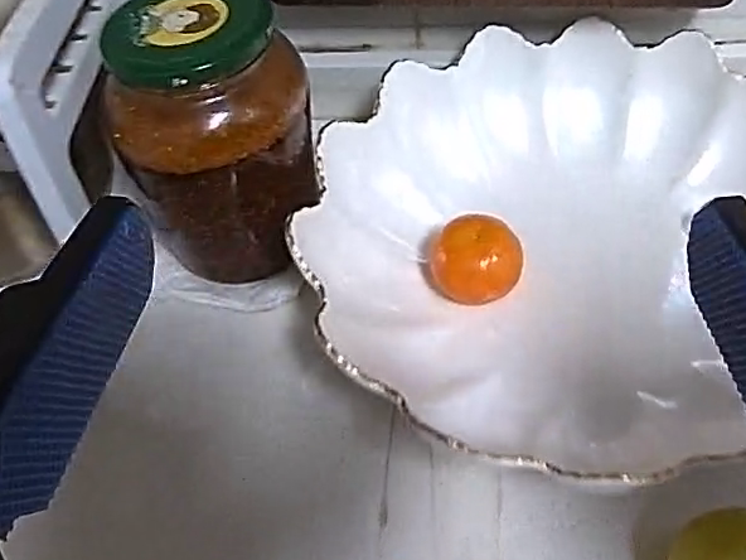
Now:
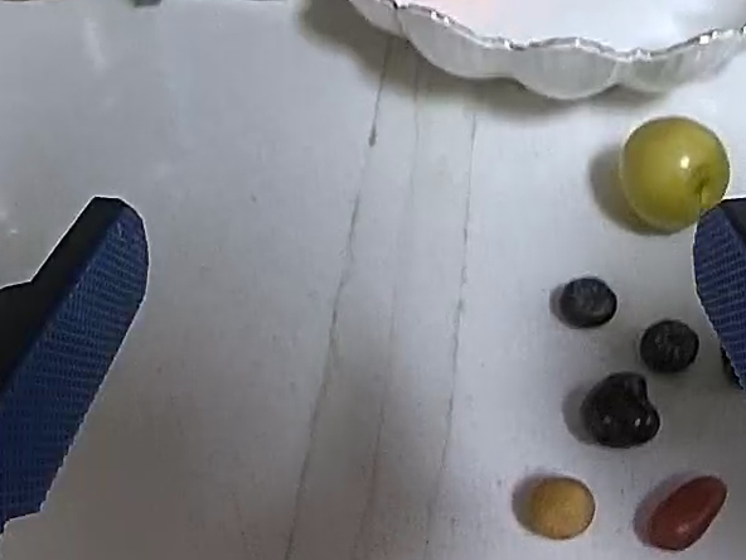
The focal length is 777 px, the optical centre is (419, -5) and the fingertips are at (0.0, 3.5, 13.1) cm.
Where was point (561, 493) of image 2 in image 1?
out of view
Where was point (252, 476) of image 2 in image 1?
out of view
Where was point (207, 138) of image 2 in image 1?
[196, 507]
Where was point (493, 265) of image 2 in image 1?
out of view
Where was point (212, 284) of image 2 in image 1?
out of view
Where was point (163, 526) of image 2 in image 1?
out of view
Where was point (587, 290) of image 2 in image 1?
out of view
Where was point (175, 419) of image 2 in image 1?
out of view
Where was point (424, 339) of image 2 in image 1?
out of view
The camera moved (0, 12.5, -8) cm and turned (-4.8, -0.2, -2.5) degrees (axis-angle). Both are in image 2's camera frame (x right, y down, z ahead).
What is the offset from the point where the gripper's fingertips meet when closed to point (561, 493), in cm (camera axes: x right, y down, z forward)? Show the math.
Match in image 1: out of view, so can't triangulate
Depth by eye ≈ 20.8 cm
Right of the camera ≈ 4.5 cm
Down from the camera ≈ 15.9 cm
From the fingertips = (right, down, depth) − fingertips = (4.5, 15.9, 20.8) − (0.0, 3.5, 13.1) = (4.5, 12.4, 7.7) cm
Between the fingers? no
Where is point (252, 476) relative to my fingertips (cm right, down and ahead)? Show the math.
Match in image 1: out of view, so can't triangulate
Depth by eye ≈ 23.3 cm
Right of the camera ≈ -5.9 cm
Down from the camera ≈ 17.0 cm
From the fingertips = (right, down, depth) − fingertips = (-5.9, 17.0, 23.3) − (0.0, 3.5, 13.1) = (-5.9, 13.5, 10.2) cm
Between the fingers? no
